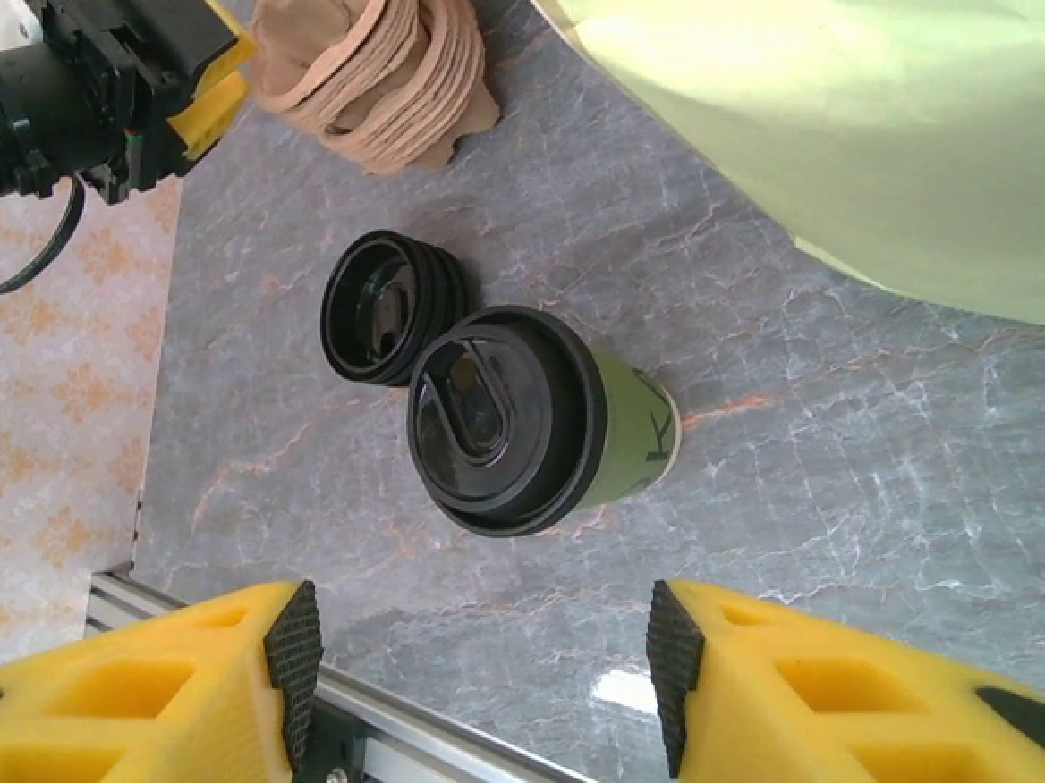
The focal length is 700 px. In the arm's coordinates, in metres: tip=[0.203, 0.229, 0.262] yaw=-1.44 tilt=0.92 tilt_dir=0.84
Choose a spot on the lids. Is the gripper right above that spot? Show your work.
Lids: pixel (383, 306)
Going straight down, the gripper lands at: (882, 524)
Error right in the picture ≈ -0.245 m
Error up in the picture ≈ 0.123 m
Picture right, in the arm's axes = (cos(yaw), sin(yaw)) = (cos(-1.44), sin(-1.44)) = (0.130, -0.991)
Picture up, in the arm's axes = (-sin(yaw), cos(yaw)) = (0.991, 0.130)
Move = error right · picture right + error up · picture up = -0.245 · (0.130, -0.991) + 0.123 · (0.991, 0.130) = (0.090, 0.259) m
Target = tip + move = (0.203, 0.229) + (0.090, 0.259) = (0.293, 0.488) m
Distance to move = √(0.090² + 0.259²) = 0.274 m
Lined up (within 0.02 m)? 0.274 ≥ 0.02, so no
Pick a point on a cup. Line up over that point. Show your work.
Cup: pixel (509, 417)
Going straight down, the gripper lands at: (882, 524)
Error right in the picture ≈ -0.095 m
Error up in the picture ≈ 0.041 m
Picture right, in the arm's axes = (cos(yaw), sin(yaw)) = (cos(-1.44), sin(-1.44)) = (0.130, -0.991)
Picture up, in the arm's axes = (-sin(yaw), cos(yaw)) = (0.991, 0.130)
Move = error right · picture right + error up · picture up = -0.095 · (0.130, -0.991) + 0.041 · (0.991, 0.130) = (0.028, 0.099) m
Target = tip + move = (0.203, 0.229) + (0.028, 0.099) = (0.231, 0.328) m
Distance to move = √(0.028² + 0.099²) = 0.103 m
Lined up before moving (within 0.02 m)? 0.103 ≥ 0.02, so no
